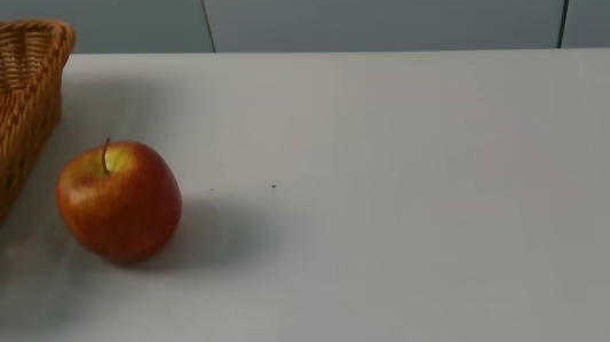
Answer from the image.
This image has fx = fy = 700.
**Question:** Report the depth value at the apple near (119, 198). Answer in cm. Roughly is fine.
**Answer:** The apple near (119, 198) sits about 47 cm away.

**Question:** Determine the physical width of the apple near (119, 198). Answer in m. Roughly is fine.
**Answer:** Looks like 0.08 m.

